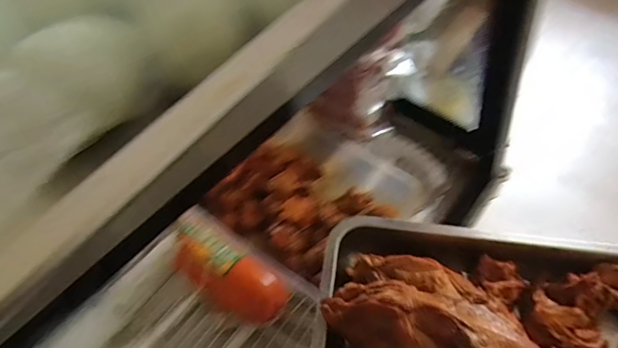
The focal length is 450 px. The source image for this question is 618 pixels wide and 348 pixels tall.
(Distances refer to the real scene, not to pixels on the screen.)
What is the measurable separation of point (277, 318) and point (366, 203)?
23.4cm

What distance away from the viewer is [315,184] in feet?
2.298

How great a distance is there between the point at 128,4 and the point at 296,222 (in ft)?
1.637

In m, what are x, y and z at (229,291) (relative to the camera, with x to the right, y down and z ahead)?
(-0.106, 0.156, 0.599)

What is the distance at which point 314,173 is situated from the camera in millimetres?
737

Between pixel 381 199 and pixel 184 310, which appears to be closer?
pixel 184 310

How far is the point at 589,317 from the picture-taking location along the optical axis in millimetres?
444

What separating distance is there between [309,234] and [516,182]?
1.564 metres

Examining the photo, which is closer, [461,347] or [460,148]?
[461,347]

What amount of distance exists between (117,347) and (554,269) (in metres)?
0.549

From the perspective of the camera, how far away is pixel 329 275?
467 millimetres

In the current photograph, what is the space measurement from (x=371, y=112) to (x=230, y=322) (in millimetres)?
402

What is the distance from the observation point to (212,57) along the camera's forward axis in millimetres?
188

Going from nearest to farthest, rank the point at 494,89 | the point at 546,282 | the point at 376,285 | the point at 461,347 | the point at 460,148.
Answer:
the point at 461,347, the point at 376,285, the point at 546,282, the point at 494,89, the point at 460,148

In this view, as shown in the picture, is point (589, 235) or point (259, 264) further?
point (589, 235)

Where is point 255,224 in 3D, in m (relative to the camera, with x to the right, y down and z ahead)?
(-0.079, 0.074, 0.665)

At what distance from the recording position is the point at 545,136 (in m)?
1.946

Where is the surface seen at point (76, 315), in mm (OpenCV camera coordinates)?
(-316, 193, 614)

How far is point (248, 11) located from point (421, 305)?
285mm

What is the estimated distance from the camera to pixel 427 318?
0.369m

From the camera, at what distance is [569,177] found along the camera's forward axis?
1.907 metres

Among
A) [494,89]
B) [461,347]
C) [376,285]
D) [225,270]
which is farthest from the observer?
[494,89]

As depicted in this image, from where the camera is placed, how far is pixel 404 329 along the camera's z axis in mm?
374
